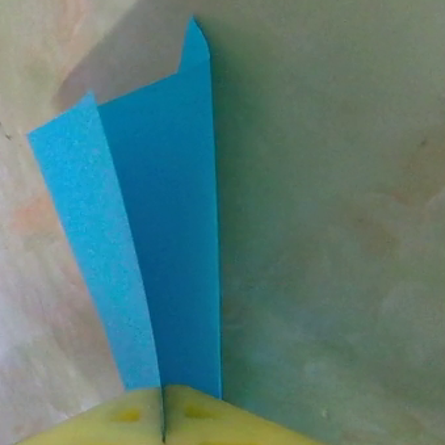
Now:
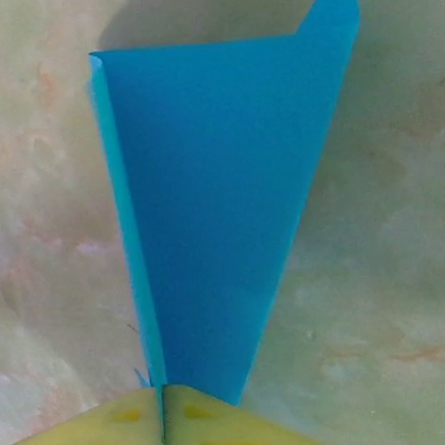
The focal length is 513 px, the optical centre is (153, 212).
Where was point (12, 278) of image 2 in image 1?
[60, 322]
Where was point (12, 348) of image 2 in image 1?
[68, 389]
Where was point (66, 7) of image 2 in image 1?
[69, 65]
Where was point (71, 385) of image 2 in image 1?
hidden
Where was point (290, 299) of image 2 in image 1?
[300, 372]
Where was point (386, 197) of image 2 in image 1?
[382, 270]
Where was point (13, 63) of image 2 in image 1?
[36, 119]
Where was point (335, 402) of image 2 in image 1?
out of view
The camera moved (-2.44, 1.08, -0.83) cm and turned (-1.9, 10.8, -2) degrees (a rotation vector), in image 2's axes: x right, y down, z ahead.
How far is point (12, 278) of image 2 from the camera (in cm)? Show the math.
Match in image 1: (60, 322)
Lens distortion: small
With the camera's turn undone = (60, 322) rotated by (1.9, -10.8, 2) degrees = (-47, 305)
Disparity in x = -47 − 12 = -59 px
Pixels from centre = -47 − 153 = -200 px
Depth = (focal length × move right − pixels from centre × move ahead) ÷ disparity = (513 × (-2.44) − (-200) × (-0.83)) ÷ (-59) = (-1251.72 − 166) ÷ (-59) = -1417.72 ÷ (-59) = 24.0 cm
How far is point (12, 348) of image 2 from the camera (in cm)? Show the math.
Match in image 1: (68, 389)
Lens distortion: small
With the camera's turn undone = (68, 389) rotated by (1.9, -10.8, 2) degrees = (-41, 374)
Disparity in x = -41 − 12 = -53 px
Pixels from centre = -41 − 153 = -194 px
Depth = (focal length × move right − pixels from centre × move ahead) ÷ disparity = (513 × (-2.44) − (-194) × (-0.83)) ÷ (-53) = (-1251.72 − 161.02) ÷ (-53) = -1412.74 ÷ (-53) = 26.7 cm
